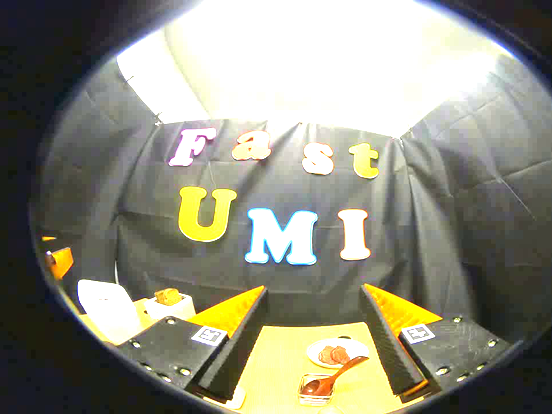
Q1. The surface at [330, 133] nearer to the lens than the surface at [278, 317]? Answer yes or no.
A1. no

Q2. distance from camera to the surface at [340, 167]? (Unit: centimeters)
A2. 107.7 cm

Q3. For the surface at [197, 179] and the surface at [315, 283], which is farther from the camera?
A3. the surface at [197, 179]

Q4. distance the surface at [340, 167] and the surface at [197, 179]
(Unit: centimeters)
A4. 87.9 cm

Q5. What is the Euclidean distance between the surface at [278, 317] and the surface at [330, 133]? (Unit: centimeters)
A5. 134.3 cm

